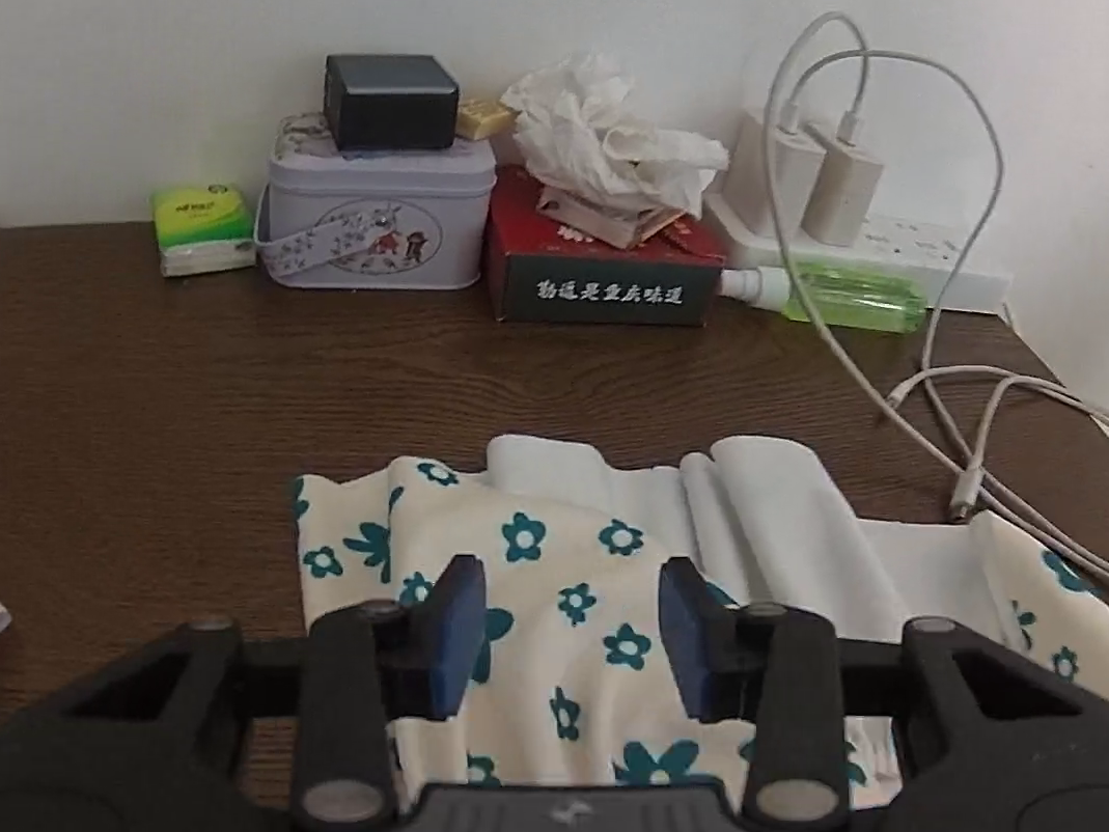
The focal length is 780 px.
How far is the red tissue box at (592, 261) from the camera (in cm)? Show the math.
Real size ≈ 11.3 cm
Edges: (485, 238), (721, 289)
Size in the image = √((721 - 485)² + (289 - 238)²) = 241 px
Distance = focal length × real size / size in the image = 780 × 11.3 / 241 = 36.6 cm
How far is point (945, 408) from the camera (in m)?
0.362
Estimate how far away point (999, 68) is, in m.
0.421
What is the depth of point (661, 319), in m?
0.365
